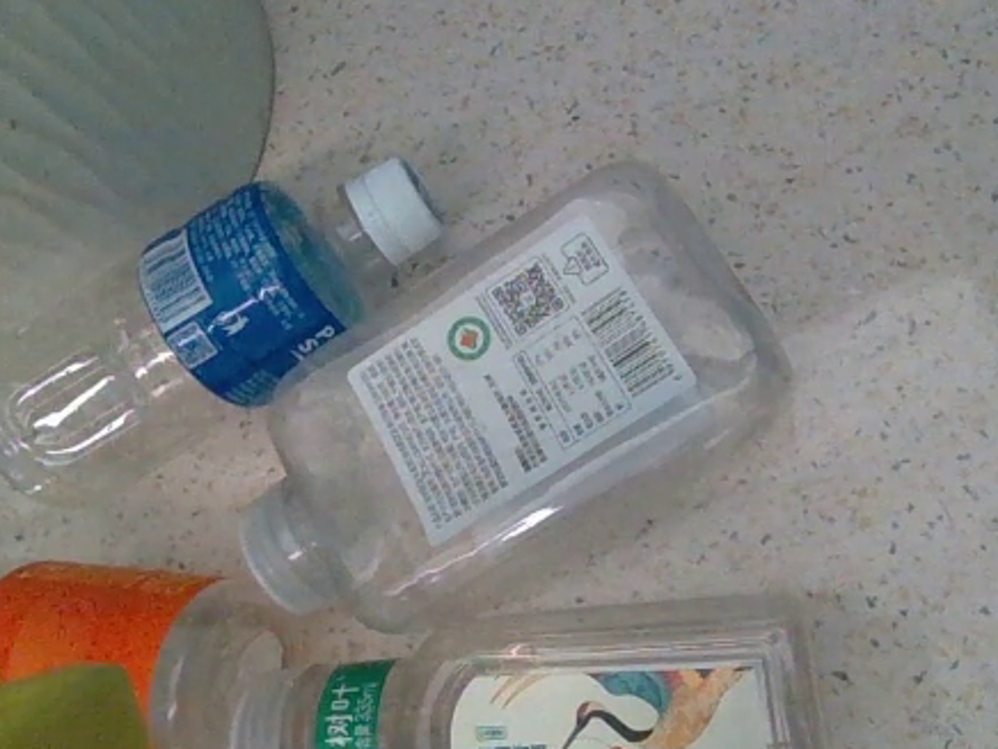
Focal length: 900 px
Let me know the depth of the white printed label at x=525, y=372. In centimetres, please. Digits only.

24.9

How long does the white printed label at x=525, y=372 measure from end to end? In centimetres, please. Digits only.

8.2

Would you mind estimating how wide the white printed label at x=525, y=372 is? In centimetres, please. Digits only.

5.8

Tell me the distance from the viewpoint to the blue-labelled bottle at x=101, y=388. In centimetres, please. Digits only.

27.4

